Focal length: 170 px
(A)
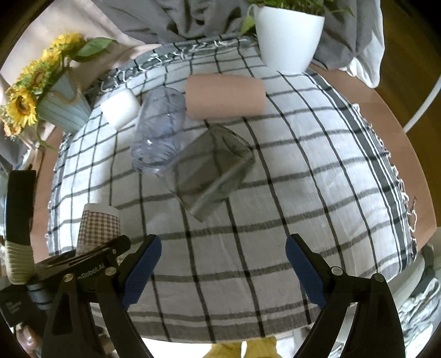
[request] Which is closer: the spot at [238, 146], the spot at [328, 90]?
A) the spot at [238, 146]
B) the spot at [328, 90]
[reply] A
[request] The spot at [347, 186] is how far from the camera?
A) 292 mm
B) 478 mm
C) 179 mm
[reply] C
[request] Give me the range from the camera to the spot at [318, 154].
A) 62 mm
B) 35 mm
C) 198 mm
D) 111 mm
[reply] C
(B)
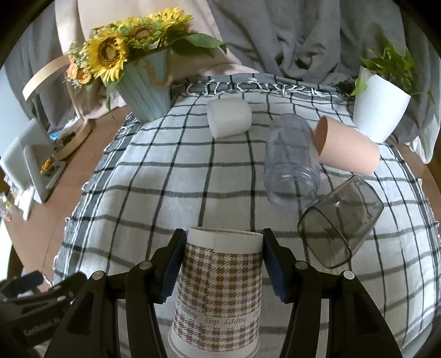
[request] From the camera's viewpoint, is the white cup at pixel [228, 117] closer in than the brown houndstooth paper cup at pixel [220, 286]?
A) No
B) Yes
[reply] A
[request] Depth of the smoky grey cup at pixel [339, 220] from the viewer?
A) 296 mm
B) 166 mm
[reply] B
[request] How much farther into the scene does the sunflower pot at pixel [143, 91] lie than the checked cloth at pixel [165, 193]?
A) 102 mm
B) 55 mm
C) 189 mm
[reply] B
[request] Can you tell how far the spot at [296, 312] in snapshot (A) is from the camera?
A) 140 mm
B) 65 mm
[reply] A
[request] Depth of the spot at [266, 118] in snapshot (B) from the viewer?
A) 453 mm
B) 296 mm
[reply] B
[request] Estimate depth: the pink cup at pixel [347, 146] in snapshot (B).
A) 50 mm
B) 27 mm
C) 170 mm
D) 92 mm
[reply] C
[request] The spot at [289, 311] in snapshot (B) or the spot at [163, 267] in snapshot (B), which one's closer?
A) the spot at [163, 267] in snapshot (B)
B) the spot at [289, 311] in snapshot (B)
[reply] A
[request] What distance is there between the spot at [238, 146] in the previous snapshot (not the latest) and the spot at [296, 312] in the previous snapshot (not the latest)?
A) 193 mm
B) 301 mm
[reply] A
